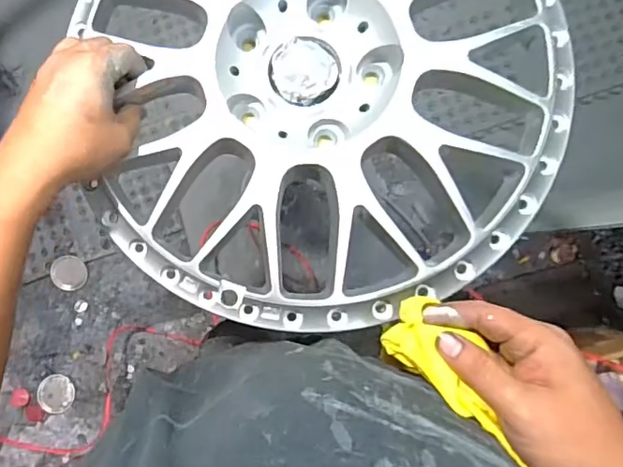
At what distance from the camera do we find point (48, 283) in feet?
4.412

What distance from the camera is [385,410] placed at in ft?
1.108

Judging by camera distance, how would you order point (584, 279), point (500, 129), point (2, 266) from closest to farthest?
point (2, 266) < point (500, 129) < point (584, 279)

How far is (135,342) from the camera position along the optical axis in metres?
1.360

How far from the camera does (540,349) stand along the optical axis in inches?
14.21

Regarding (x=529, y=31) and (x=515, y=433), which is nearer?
(x=515, y=433)

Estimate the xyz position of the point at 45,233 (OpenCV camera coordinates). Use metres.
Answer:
(-0.718, 0.001, 1.322)

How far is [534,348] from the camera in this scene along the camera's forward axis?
0.363m

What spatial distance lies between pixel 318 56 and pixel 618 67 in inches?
53.73

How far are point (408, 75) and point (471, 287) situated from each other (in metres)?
1.082

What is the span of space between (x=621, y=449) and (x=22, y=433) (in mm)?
1401

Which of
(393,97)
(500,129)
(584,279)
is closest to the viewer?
(393,97)

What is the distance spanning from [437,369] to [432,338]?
0.77 inches

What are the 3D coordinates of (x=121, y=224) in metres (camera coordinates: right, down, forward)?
(-0.156, -0.008, 0.412)

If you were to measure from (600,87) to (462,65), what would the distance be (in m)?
1.307

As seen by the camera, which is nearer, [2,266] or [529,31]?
[2,266]

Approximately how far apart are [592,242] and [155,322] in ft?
3.634

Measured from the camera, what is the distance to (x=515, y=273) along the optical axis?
1.471 meters

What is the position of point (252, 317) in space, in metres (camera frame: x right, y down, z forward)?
(-0.049, 0.066, 0.422)

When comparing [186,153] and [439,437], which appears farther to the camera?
[186,153]

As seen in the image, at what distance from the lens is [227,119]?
1.315ft

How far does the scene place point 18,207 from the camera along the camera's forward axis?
1.047 ft

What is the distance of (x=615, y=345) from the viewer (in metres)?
1.326
